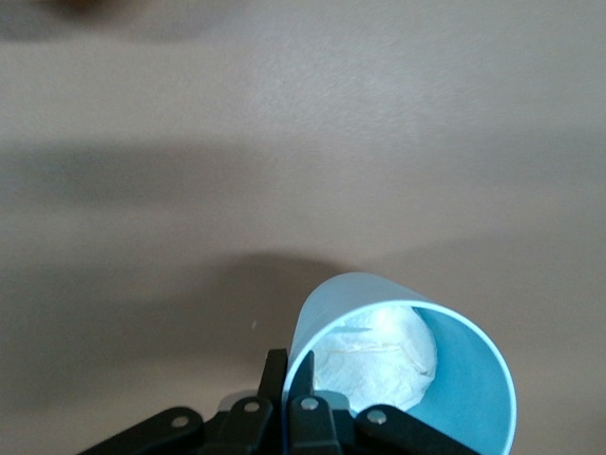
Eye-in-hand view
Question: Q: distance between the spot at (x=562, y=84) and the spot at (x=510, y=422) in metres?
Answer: 0.181 m.

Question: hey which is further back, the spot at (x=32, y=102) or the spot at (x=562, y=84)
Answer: The spot at (x=562, y=84).

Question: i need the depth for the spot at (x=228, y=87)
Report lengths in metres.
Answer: 0.197 m.

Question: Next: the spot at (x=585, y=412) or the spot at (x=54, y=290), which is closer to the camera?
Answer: The spot at (x=54, y=290).

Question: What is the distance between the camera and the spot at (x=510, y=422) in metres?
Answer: 0.136 m.

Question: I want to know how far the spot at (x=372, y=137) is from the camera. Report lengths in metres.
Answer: 0.211 m.

